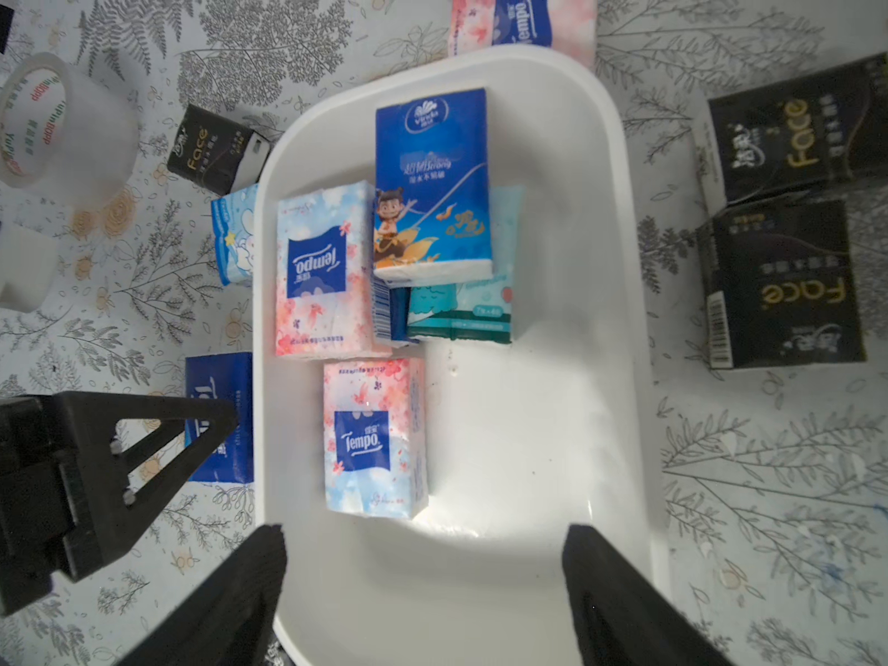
So, are my fingers currently left of the teal fish packet at (464, 311)? (yes/no) -> Yes
Is the teal fish packet at (464, 311) positioned nearer to the camera than the tape roll at (90, 116), or farther away from it? Answer with closer or farther. -> Closer
With the teal fish packet at (464, 311) as the goal, is the required motion of the tape roll at (90, 116) to the left or to the right in the image? -> Right
what move in the camera's directions, left/right, up/down and forward/back, gets the teal fish packet at (464, 311) to where the white storage box at (445, 588) is? -> Left: 0.7 centimeters, down: 13.9 centimeters and forward: 2.2 centimeters
To get the white storage box at (445, 588) onto the tape roll at (90, 116), is the required image direction down or up? -> Up
